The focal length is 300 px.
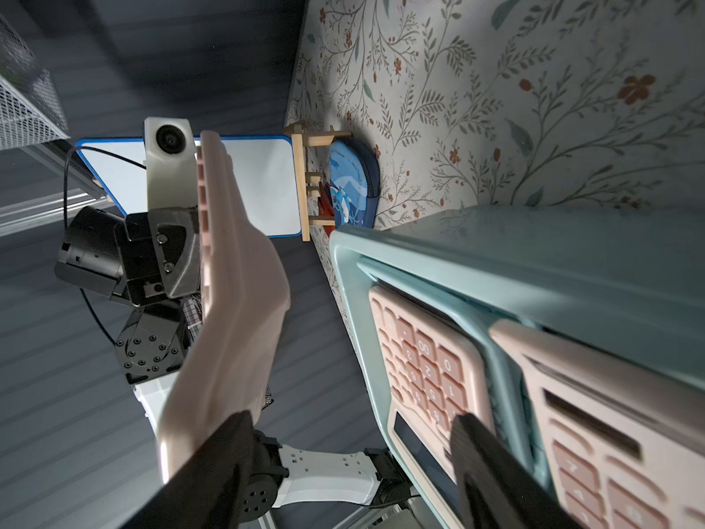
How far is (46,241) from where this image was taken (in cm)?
70.5

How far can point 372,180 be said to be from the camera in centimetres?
40.9

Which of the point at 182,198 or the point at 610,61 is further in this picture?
the point at 182,198

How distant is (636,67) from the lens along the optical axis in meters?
0.16

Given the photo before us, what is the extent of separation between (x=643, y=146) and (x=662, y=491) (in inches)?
6.42

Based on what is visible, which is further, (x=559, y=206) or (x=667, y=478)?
(x=559, y=206)

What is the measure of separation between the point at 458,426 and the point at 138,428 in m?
0.90

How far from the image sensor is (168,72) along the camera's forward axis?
492 mm

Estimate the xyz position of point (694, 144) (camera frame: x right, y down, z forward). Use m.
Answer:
(0.176, -0.057, 0.151)

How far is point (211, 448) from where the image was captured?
0.251ft

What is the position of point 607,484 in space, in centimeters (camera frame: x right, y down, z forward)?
(10.0, 8.1, 11.8)

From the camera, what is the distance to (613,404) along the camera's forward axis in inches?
3.92

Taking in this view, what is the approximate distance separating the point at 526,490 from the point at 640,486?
0.08 m

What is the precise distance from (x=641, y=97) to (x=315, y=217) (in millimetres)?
476

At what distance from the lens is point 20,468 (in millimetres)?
654

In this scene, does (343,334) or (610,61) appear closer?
(610,61)

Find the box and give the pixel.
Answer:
(584, 274)

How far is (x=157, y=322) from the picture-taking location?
0.978 feet
